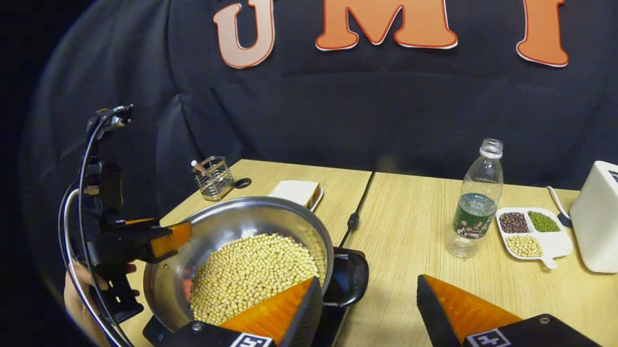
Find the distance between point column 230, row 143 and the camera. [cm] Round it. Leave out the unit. 86
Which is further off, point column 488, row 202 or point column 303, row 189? point column 303, row 189
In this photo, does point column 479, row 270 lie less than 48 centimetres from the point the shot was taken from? yes
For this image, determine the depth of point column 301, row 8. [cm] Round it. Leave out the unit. 49
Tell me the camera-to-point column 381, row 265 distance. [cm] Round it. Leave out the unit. 35
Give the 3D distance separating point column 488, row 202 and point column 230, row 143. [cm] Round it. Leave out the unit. 84
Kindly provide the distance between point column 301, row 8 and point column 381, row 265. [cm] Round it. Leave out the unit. 70
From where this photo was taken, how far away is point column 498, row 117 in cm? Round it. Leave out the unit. 44
